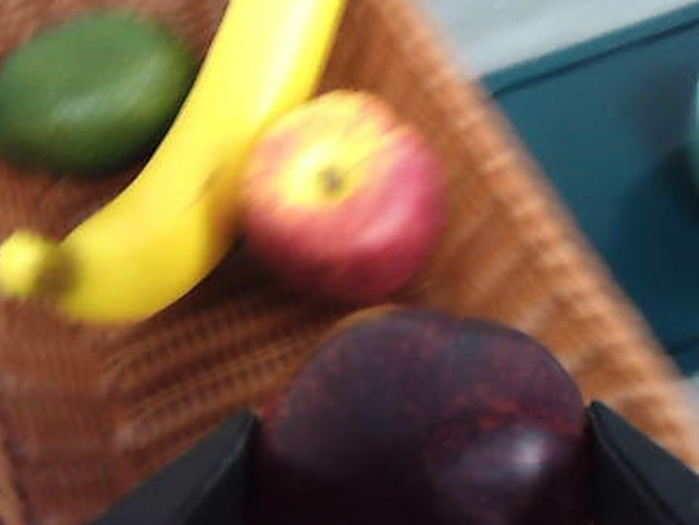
Prompt: Camera-to-point x=627, y=426 range?
Response: About 10.8cm.

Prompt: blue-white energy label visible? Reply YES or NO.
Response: NO

Prompt: Tell me how far into the scene point x=489, y=211 sits, measured from the camera.
Response: It's about 26.6cm away.

Prompt: Depth ordering question: the plum near x=427, y=473 in front of point x=131, y=435 relative to the camera? Reply YES or NO. (Use N/A if it's out of view.)
Response: YES

